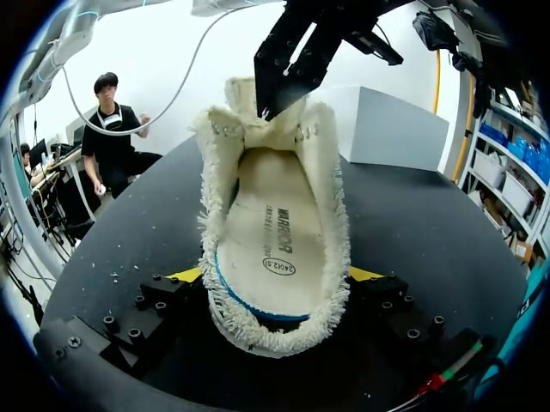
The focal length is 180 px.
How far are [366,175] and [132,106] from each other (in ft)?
6.44

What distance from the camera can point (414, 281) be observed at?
10.4 centimetres

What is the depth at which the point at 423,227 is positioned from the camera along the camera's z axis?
0.16 meters

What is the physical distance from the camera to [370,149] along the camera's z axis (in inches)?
11.46

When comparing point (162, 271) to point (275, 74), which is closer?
point (275, 74)

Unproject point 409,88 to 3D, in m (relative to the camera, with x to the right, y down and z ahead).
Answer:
(1.198, -1.018, 1.028)

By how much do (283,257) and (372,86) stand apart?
1.59 meters

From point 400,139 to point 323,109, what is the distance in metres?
0.28

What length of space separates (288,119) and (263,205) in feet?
0.28

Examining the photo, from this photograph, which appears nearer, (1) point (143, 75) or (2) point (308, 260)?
(2) point (308, 260)

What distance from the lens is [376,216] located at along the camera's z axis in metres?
0.18

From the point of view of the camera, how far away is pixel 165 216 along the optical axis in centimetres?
16.6

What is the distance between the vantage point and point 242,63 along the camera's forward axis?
109.7cm

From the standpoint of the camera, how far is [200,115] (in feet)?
0.33

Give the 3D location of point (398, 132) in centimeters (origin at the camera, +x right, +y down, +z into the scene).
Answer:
(23.7, -13.6, 27.0)

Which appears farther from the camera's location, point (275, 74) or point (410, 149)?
point (410, 149)

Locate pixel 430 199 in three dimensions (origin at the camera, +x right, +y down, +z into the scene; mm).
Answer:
(252, -6, 212)

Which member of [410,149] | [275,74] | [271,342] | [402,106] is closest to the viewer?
[271,342]

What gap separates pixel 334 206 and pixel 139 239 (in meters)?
0.17

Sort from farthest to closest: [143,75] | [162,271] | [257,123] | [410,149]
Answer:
1. [143,75]
2. [410,149]
3. [257,123]
4. [162,271]

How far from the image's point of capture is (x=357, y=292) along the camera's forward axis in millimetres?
75

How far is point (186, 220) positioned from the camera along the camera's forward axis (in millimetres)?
163

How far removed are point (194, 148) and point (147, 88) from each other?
1.52 m
